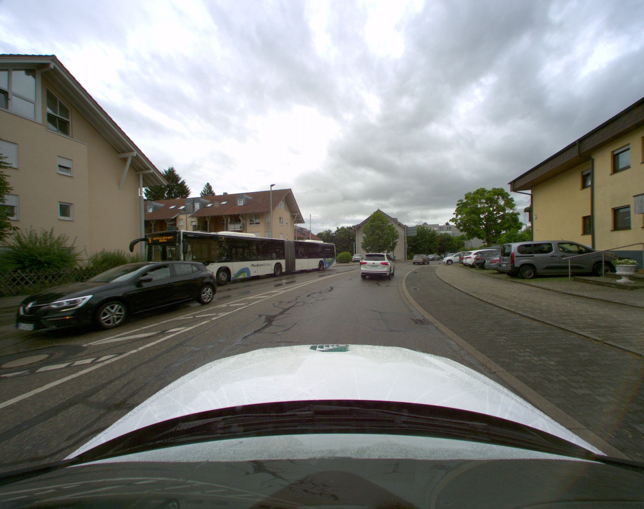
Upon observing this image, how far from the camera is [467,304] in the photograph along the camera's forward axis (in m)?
7.12

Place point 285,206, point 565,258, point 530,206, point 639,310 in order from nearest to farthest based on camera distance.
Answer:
point 639,310 < point 565,258 < point 530,206 < point 285,206

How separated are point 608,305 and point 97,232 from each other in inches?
1027

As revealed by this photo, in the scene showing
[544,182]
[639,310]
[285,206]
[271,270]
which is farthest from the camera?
[285,206]

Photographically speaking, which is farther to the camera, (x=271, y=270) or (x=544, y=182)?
(x=544, y=182)

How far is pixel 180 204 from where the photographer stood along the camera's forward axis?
46166 millimetres

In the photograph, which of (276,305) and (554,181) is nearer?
(276,305)

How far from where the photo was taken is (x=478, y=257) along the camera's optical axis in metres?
18.5

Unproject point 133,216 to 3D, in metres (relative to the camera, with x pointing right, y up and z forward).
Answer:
(-15.75, 2.92, 19.65)

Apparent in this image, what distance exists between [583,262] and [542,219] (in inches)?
415

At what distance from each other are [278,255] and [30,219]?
13.9 meters

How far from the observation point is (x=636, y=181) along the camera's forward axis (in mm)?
10741

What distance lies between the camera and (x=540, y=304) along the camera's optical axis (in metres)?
6.50

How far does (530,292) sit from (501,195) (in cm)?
3291

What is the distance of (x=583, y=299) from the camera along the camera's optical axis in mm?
6783

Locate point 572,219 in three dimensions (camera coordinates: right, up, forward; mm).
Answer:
(16327, 2213, 16021)

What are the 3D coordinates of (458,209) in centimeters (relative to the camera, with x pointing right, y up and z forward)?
(1966, 637, 3584)

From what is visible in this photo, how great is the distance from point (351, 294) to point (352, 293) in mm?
342

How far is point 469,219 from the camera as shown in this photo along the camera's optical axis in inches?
1253

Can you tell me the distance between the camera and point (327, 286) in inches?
459

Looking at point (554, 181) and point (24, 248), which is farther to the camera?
point (554, 181)

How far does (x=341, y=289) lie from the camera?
425 inches

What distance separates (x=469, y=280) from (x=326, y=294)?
7922 mm
